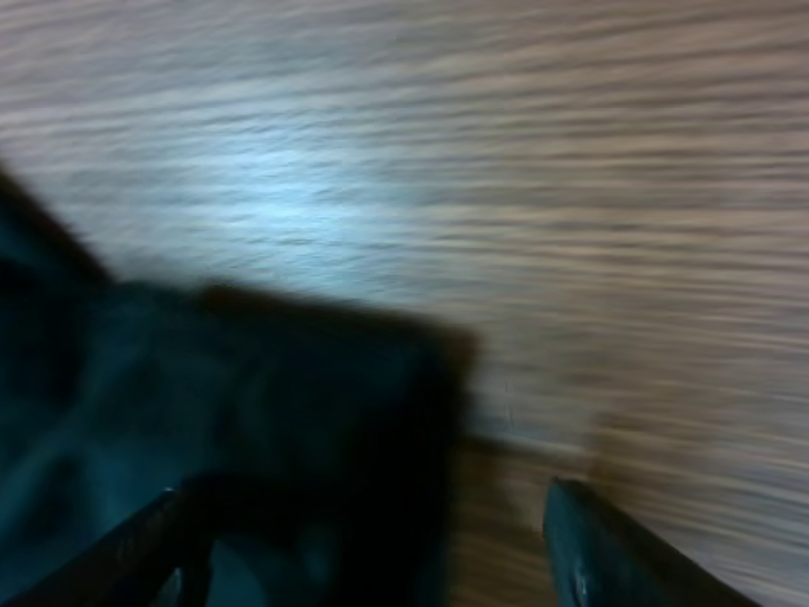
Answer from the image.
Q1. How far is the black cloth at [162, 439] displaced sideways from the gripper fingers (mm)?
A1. 54 left

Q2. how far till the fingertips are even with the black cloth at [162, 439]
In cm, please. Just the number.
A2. 3.1

